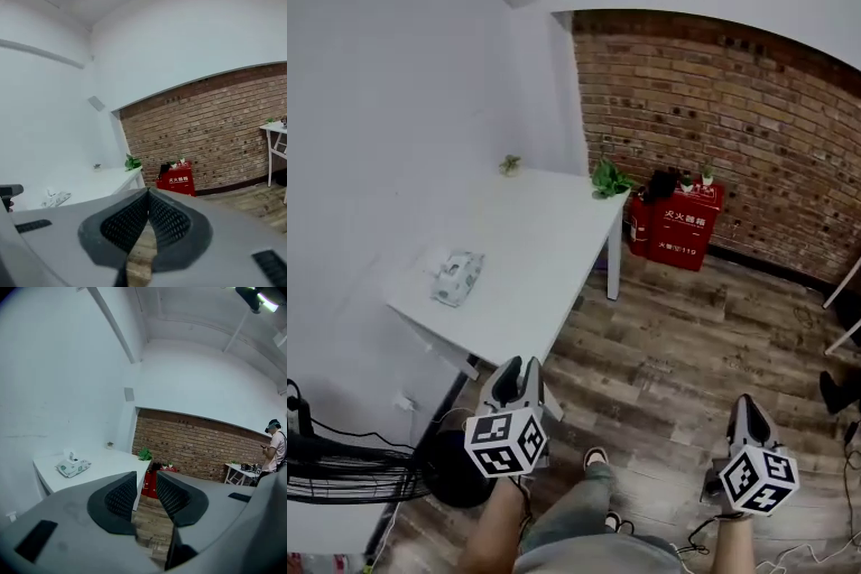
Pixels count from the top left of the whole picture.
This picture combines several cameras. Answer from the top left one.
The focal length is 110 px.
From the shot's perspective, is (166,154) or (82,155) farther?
(166,154)

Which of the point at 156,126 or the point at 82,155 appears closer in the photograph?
the point at 82,155

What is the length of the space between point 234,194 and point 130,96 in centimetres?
174.6

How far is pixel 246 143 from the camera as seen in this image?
96.1cm

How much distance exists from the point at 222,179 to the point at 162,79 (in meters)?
1.386

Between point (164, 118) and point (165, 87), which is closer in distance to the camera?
point (165, 87)

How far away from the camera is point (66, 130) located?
971mm

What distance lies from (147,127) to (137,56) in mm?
881

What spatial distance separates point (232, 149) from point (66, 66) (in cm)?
217.4

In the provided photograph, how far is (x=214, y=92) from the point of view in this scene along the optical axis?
991 mm

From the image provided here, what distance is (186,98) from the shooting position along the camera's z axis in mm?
1130

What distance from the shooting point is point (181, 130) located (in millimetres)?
1235

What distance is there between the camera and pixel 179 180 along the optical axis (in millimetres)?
1181

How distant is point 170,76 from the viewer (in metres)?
1.013

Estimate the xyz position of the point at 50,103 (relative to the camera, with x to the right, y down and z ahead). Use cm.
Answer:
(-88.2, -36.1, 83.5)

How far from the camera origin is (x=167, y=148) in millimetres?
1353

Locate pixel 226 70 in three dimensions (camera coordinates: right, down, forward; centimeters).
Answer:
(81.6, -71.6, 78.8)
